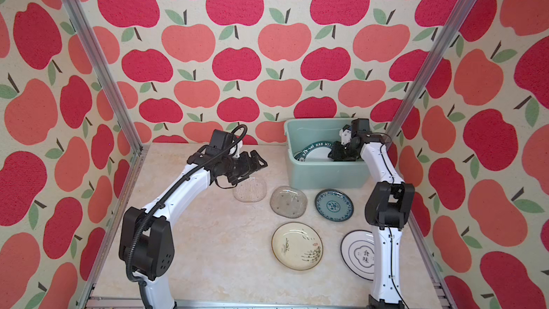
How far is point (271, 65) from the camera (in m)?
0.974
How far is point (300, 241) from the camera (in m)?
0.927
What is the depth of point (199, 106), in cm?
110.9
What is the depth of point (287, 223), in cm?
95.1
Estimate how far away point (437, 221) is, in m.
0.924
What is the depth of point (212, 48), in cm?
92.7
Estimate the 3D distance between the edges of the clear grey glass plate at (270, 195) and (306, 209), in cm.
15.0
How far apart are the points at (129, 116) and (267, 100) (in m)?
0.608
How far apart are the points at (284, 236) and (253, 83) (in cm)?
60.7
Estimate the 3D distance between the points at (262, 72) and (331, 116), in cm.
37.6
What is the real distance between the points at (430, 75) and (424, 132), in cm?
21.0
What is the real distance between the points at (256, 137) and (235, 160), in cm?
49.8
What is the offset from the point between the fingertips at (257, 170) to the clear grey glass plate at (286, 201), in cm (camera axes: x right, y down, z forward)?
12.3, 12.7, 17.4
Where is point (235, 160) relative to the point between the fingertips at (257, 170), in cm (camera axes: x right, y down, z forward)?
-7.1, -2.9, -10.4
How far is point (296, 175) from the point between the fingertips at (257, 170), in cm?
20.7
